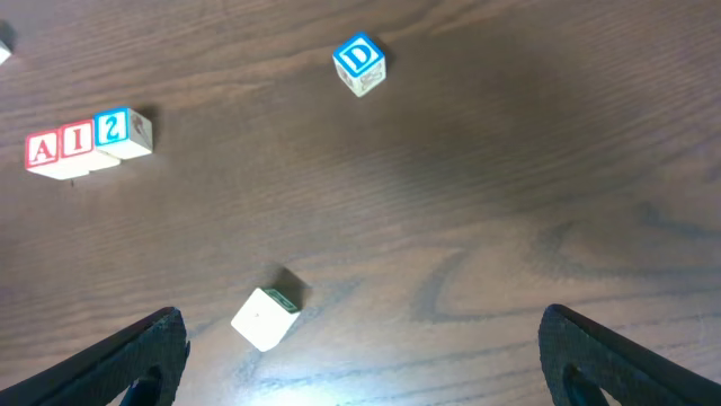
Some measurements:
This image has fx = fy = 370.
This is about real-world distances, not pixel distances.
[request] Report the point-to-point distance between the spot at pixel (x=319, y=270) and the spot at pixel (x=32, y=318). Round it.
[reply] 24 centimetres
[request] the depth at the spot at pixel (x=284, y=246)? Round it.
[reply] 28 centimetres
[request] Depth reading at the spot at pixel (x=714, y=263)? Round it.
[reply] 25 centimetres
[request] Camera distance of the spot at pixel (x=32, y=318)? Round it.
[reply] 30 centimetres
